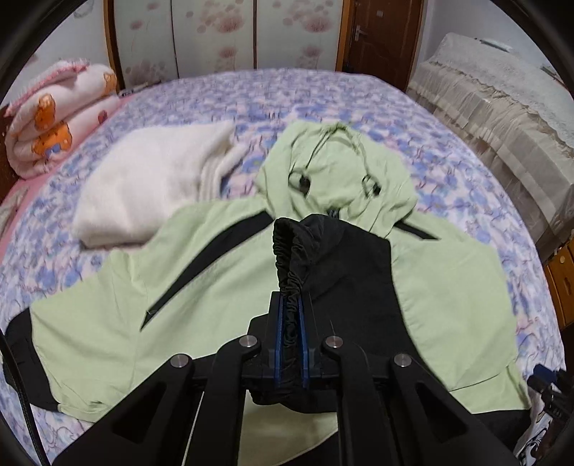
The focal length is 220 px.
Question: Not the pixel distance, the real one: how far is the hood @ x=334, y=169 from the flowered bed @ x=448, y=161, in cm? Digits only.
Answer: 36.8

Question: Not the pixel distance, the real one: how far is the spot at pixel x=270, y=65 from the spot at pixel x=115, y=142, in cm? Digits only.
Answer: 157.2

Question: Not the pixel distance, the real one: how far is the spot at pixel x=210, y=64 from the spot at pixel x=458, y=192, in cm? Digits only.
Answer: 202.9

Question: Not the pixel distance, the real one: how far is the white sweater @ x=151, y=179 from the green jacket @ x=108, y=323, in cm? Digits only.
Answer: 21.2

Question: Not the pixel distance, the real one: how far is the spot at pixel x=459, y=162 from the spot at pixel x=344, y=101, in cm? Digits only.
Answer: 43.2

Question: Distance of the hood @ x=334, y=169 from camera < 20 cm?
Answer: No

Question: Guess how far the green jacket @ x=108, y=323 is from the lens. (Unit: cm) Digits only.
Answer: 18.4

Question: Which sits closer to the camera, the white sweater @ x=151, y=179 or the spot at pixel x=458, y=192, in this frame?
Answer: white sweater @ x=151, y=179

